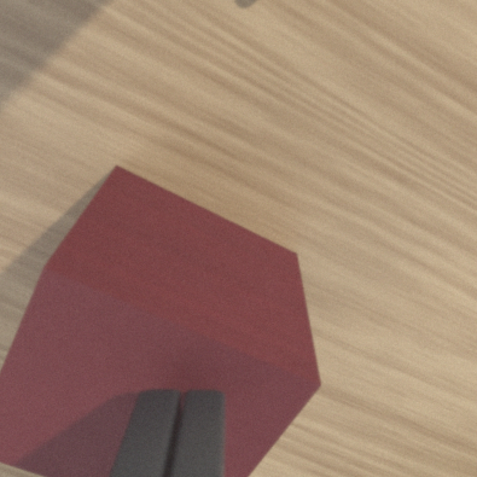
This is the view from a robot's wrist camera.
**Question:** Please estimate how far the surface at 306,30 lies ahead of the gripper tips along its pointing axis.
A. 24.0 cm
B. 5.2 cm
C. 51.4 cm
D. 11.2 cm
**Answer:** B.

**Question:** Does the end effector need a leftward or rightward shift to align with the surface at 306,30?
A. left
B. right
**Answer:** B.

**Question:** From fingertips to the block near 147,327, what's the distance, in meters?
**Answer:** 0.014 m

